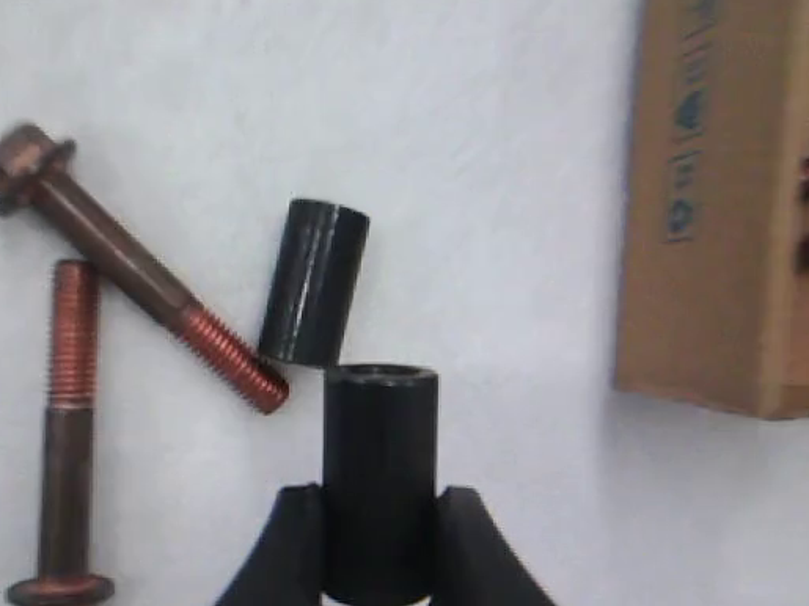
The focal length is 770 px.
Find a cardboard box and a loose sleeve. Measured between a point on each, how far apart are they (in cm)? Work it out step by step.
Cardboard box: pixel (712, 201), depth ≈ 15.4 cm
Loose sleeve: pixel (314, 281), depth ≈ 16.0 cm
Difference across the image ≈ 8.0 cm
Depth difference = 16.0 - 15.4 = 0.6 cm
Total distance = √(difference across the image² + depth difference²) = √(8.0² + 0.6²) = 8.0 cm
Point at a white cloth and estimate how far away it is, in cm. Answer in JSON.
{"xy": [490, 153], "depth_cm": 18.3}
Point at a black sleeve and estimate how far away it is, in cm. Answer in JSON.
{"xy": [379, 467], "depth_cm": 10.7}
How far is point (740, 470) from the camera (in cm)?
20.8
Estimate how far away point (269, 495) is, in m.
0.180
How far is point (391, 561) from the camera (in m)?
0.108
